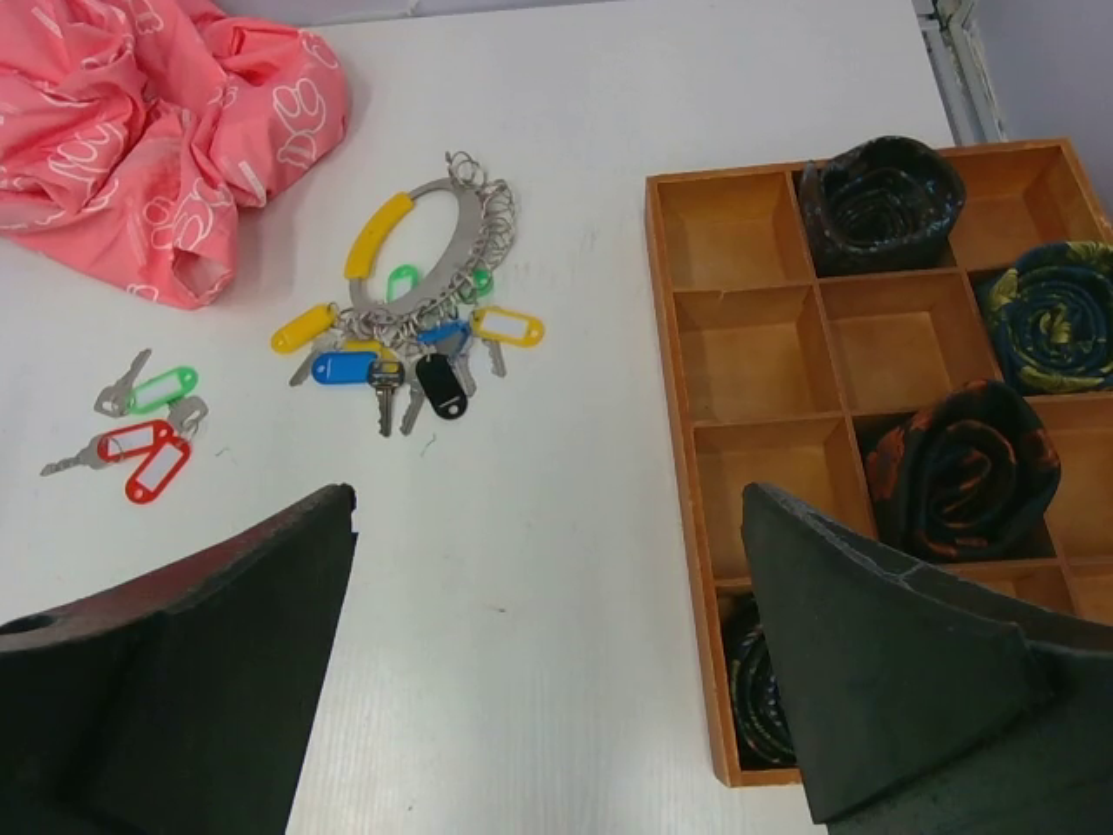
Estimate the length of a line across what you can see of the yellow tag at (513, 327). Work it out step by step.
Actual size ≈ 4.9 cm
Endpoints: (471, 319), (543, 334)
Size in pixels = √((543 − 471)² + (334 − 319)²) = 74 px
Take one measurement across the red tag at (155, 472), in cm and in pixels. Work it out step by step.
Actual size ≈ 4.8 cm
Endpoints: (132, 501), (183, 439)
Size in pixels = √((183 − 132)² + (501 − 439)²) = 80 px
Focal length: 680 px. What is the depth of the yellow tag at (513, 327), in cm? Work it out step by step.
Distance from the camera = focal length × actual size ÷ size in pixels = 680 × 4.9 ÷ 74 = 45.0 cm
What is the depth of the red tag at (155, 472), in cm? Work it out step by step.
Distance from the camera = focal length × actual size ÷ size in pixels = 680 × 4.8 ÷ 80 = 40.8 cm
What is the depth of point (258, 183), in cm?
46.9
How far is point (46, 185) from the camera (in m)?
0.459
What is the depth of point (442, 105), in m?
0.529
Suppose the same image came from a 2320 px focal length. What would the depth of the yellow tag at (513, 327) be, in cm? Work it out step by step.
Distance from the camera = focal length × actual size ÷ size in pixels = 2320 × 4.9 ÷ 74 = 153.6 cm
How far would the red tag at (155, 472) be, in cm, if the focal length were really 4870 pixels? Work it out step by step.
Distance from the camera = focal length × actual size ÷ size in pixels = 4870 × 4.8 ÷ 80 = 292.2 cm
